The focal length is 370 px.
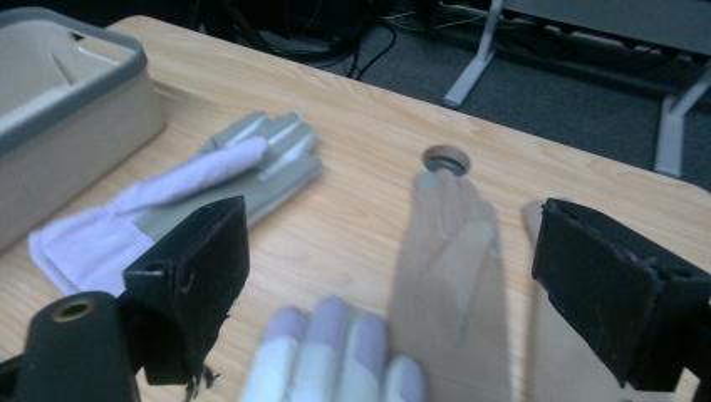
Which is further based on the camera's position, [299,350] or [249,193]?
[249,193]

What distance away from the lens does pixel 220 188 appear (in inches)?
12.46

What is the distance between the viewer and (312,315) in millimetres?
273

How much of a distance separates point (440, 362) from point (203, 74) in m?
0.44

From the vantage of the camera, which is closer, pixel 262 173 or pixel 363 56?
pixel 262 173

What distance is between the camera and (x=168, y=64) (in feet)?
1.59

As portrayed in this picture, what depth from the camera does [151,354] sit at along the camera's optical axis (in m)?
0.07

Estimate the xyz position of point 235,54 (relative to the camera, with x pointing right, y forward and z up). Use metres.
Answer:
(-0.166, 0.506, 0.204)

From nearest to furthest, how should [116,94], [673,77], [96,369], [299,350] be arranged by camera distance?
[96,369] → [299,350] → [116,94] → [673,77]

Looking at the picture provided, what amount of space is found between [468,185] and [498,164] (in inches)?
1.88

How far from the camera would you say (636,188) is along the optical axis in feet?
1.18

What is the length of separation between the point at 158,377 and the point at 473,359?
22.4 cm

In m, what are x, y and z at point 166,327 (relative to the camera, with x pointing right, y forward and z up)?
(-0.033, 0.064, -0.022)

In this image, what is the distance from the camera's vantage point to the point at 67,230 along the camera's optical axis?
276 mm

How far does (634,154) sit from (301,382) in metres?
1.38

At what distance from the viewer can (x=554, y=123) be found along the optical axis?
1276 mm

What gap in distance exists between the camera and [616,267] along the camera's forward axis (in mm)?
67
